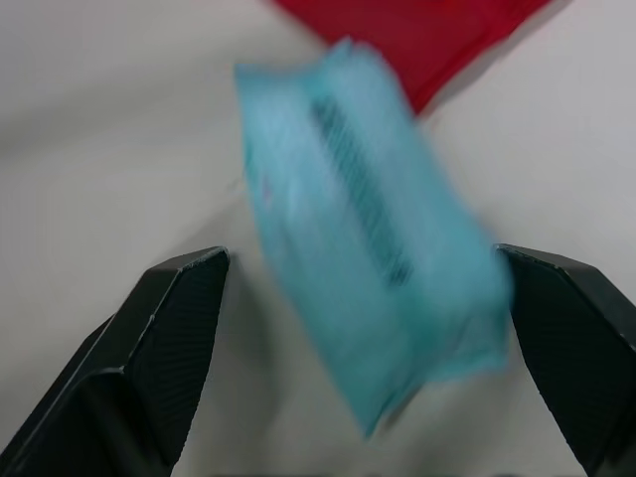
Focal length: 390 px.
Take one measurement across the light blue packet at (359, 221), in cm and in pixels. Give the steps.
Actual size ~ 4.6 cm
Edges: (274, 271), (443, 174)
Size in pixels = sqrt((443 - 274)**2 + (271 - 174)**2) = 195 px
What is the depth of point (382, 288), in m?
0.081
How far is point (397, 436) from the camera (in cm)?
8.9
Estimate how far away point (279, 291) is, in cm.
10.1
